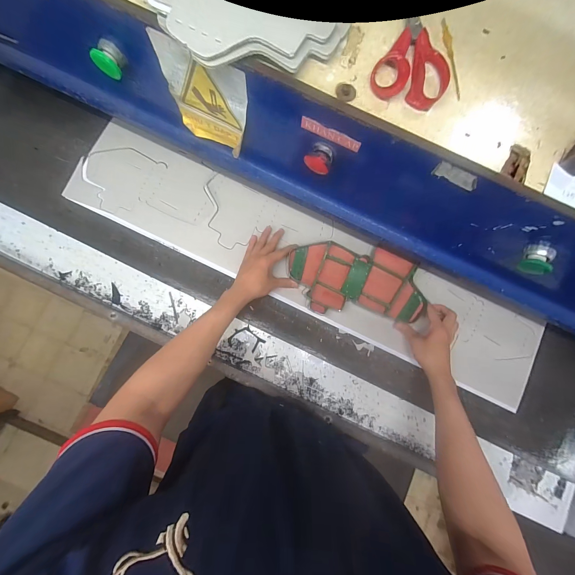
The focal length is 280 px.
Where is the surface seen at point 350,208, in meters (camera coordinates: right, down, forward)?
(0.111, -0.140, 0.495)

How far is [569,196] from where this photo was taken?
12.53 inches

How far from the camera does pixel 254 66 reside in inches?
12.13

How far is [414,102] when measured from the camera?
316 millimetres

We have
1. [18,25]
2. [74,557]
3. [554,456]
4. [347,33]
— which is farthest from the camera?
[554,456]

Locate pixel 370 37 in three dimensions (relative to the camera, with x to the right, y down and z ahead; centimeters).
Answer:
(9.9, -29.9, 33.3)

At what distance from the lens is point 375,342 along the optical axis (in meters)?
0.60

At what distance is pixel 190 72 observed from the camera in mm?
357

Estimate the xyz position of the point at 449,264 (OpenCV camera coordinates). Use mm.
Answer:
(289, -41, 497)

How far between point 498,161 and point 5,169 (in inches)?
36.16

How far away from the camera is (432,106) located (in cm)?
32.1

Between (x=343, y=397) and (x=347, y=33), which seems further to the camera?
(x=343, y=397)

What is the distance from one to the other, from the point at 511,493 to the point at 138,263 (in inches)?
37.23

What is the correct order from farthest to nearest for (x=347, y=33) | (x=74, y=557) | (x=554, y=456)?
1. (x=554, y=456)
2. (x=347, y=33)
3. (x=74, y=557)

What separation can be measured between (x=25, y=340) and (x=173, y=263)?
1.53 meters

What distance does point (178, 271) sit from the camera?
60.0 cm

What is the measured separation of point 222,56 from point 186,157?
0.39 m

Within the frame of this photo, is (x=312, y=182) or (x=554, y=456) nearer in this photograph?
(x=312, y=182)

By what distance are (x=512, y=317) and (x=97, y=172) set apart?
3.208 ft

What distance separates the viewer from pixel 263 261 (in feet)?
1.82

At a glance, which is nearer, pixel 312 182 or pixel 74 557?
pixel 74 557

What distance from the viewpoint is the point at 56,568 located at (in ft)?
0.55

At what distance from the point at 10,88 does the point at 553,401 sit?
4.564 feet
